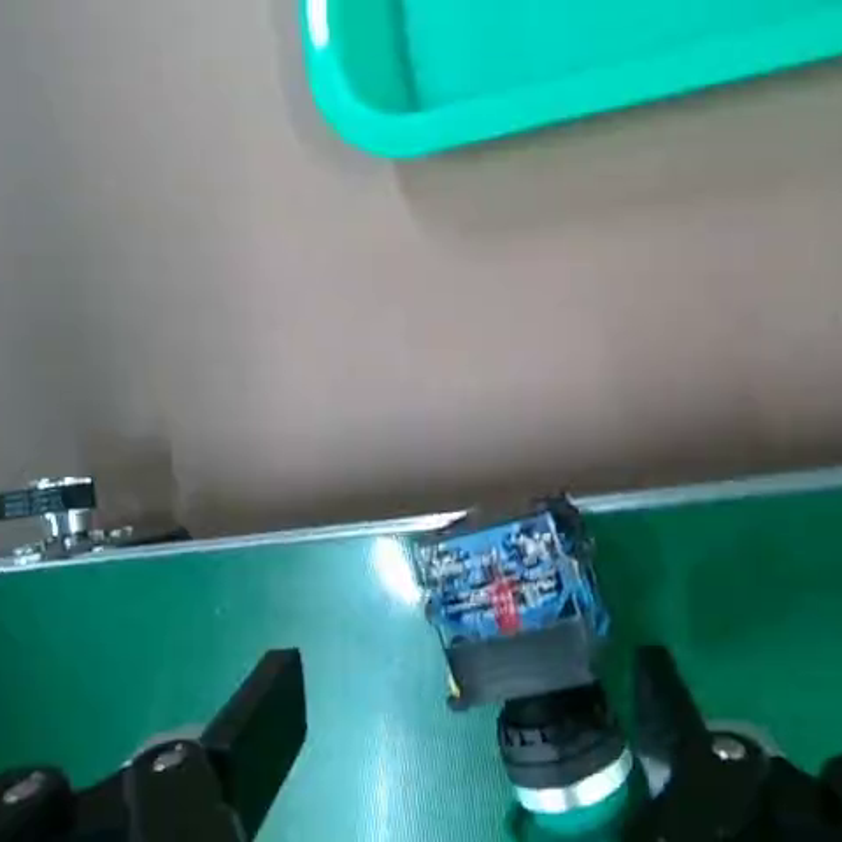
fingertip distance (the green tray at [413, 78]):
21.3 centimetres
